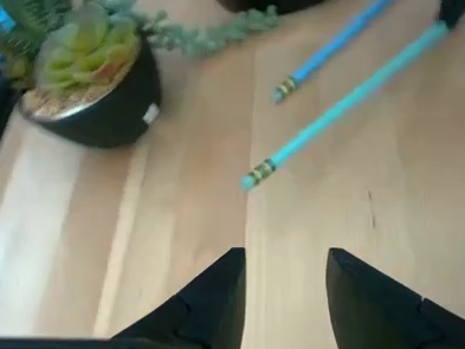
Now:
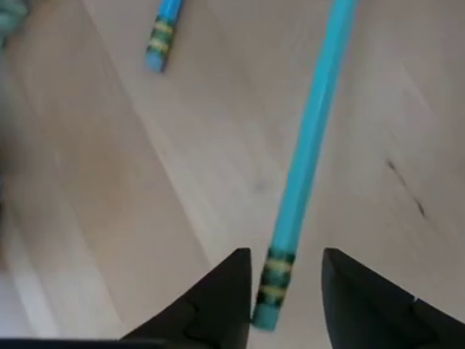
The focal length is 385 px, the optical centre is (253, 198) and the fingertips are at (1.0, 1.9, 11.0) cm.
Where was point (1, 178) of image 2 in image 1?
[160, 113]
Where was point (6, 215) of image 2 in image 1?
[147, 134]
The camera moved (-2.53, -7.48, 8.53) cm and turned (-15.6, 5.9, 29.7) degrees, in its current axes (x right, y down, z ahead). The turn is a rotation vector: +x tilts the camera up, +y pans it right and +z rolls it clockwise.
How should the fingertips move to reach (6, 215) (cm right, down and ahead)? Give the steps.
In image 1: (147, 134)
Lens distortion: small
With the camera's turn undone = (147, 134) rotated by (15.6, -5.9, -29.7) degrees = (48, 100)
Disparity in y = 100 − 215 = -115 px
Pixels from centre = 100 − 198 = -98 px
Depth = (focal length × move down − pixels from centre × move ahead) / disparity = (385 × (-7.48) − (-98) × 8.53) / (-115) = (-2879.8 − (-835.94)) / (-115) = -2043.86 / (-115) = 17.8 cm
Right of the camera = (x − centre x) × depth / focal length = (6 − 253) × 17.8 / 385 = -11.4 cm
Down from the camera = (y − centre y) × depth / focal length = (215 − 198) × 17.8 / 385 = 0.8 cm
Offset = (right, down, depth) − fingertips = (-11.4, 0.8, 17.8) − (1.0, 1.9, 11.0) = (-12.4, -1.1, 6.8) cm
Between the fingers? no
